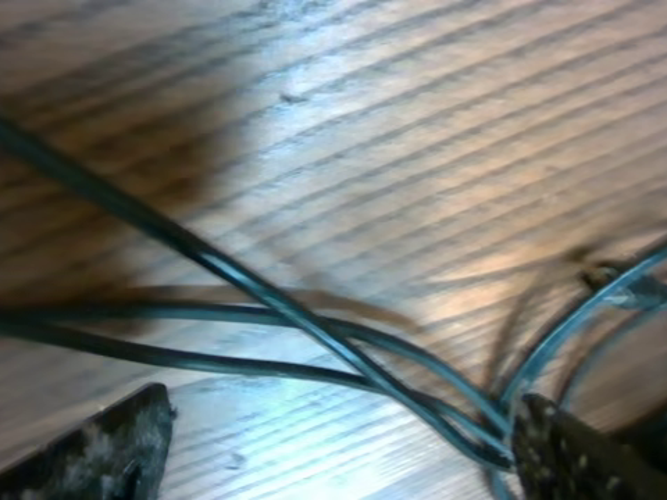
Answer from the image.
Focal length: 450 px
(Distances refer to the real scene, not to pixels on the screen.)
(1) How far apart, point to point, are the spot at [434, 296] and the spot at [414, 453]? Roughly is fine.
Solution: About 2 in.
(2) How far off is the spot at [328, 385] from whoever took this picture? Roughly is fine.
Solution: It's roughly 5 in from the lens.
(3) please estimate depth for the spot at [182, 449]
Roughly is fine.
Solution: Around 5 in.
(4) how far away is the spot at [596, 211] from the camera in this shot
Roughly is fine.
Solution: Around 6 in.
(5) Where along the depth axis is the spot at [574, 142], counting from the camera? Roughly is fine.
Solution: Maybe 5 in.
